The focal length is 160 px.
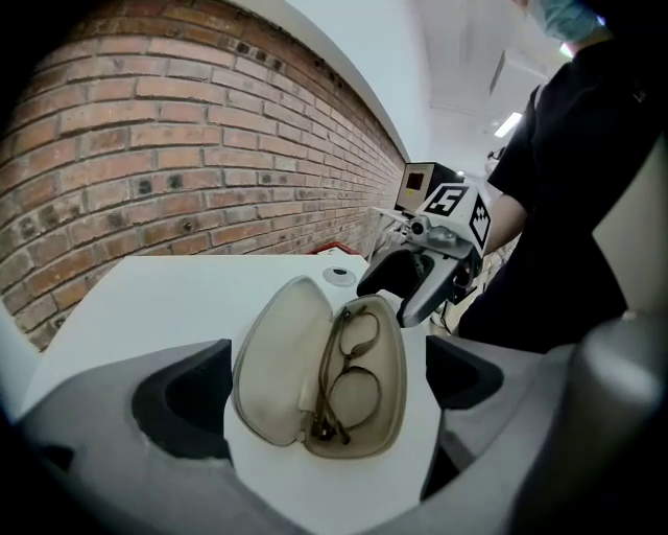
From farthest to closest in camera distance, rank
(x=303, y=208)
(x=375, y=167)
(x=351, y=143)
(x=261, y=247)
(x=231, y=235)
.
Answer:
(x=375, y=167) → (x=351, y=143) → (x=303, y=208) → (x=261, y=247) → (x=231, y=235)

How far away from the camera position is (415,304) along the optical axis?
141 millimetres

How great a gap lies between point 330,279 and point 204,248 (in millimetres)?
405

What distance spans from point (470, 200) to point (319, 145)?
0.715 meters

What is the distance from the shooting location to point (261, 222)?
0.546 meters

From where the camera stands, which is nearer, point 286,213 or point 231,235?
point 231,235

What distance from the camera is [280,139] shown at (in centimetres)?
45.5

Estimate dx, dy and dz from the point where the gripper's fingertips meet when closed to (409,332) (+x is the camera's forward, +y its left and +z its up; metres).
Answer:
(0.100, -0.104, -0.046)

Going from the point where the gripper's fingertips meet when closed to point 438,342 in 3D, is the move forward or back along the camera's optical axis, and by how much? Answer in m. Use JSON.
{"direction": "back", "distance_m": 0.024}

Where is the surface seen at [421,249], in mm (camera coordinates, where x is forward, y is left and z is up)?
(199, -119, 22)

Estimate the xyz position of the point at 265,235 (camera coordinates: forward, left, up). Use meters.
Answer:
(0.588, 0.270, 0.118)

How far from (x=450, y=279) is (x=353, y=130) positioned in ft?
3.371

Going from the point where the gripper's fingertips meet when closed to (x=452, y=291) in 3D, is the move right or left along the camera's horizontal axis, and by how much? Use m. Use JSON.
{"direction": "right", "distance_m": 0.130}

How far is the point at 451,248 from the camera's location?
161mm

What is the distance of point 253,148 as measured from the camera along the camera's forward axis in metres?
0.396

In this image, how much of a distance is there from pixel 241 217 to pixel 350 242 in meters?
1.012

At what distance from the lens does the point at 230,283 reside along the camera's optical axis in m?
0.234

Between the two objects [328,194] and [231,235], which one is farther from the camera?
[328,194]

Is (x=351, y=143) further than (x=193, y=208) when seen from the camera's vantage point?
Yes

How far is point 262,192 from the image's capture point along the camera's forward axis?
1.638 ft

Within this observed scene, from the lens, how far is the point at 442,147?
261.5 cm

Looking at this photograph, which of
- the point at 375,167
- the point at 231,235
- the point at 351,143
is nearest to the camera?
the point at 231,235

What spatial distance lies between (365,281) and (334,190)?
2.610 feet

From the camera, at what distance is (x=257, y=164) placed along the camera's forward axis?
0.435 m

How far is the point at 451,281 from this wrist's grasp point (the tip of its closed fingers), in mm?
132

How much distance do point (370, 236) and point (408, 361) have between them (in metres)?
1.759

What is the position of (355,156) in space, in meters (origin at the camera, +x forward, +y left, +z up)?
(0.902, -0.139, 0.711)
